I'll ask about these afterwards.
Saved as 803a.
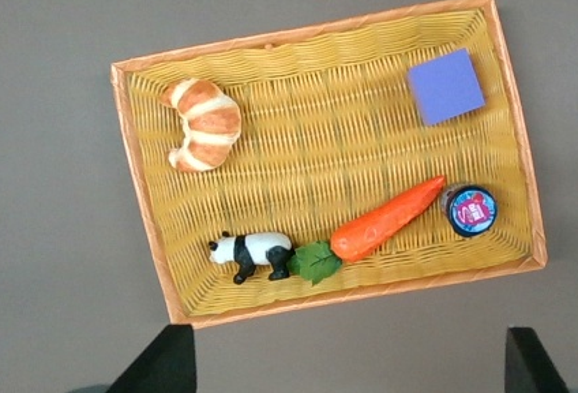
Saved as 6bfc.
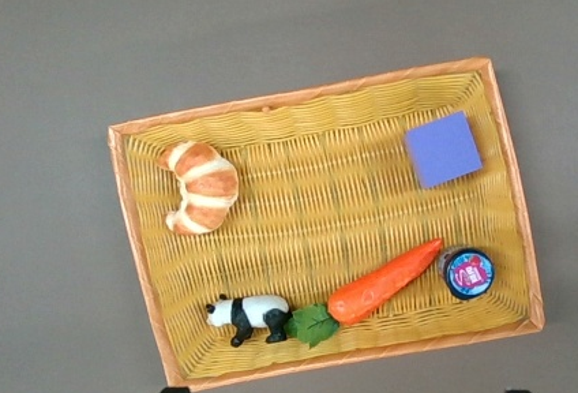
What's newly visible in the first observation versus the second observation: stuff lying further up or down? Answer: Down
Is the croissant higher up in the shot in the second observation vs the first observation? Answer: No
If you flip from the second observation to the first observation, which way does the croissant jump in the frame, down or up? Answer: Up
